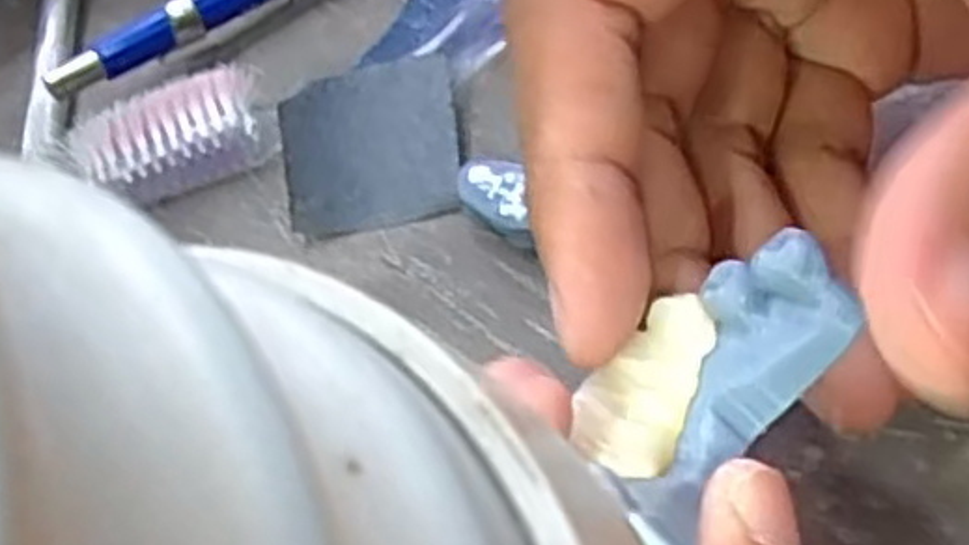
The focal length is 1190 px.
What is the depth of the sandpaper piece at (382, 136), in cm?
22.2
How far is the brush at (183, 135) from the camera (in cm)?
23.0
